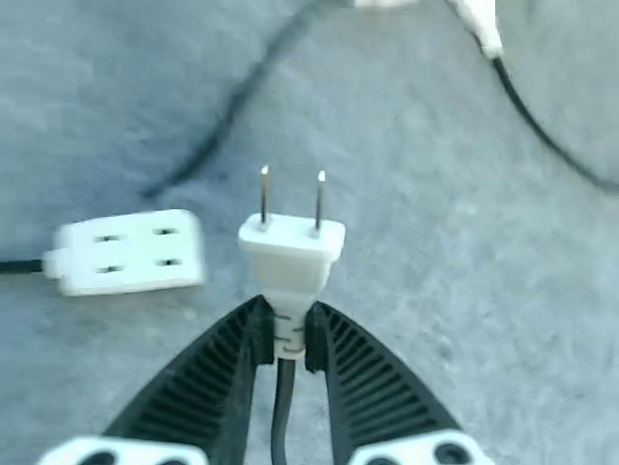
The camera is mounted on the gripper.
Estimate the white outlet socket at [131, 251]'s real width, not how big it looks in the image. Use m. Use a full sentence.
In reality, the white outlet socket at [131, 251] is 0.032 m wide.
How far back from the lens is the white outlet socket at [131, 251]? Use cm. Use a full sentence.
Looking through the camera, the white outlet socket at [131, 251] is about 18.3 cm away.
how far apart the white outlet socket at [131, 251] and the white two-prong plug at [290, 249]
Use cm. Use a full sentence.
The white outlet socket at [131, 251] and the white two-prong plug at [290, 249] are 9.7 cm apart.
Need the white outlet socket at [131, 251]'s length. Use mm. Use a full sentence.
The maximum extent of the white outlet socket at [131, 251] is roughly 69 mm.
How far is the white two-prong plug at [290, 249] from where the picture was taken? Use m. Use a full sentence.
The white two-prong plug at [290, 249] sits 0.115 m from the camera.
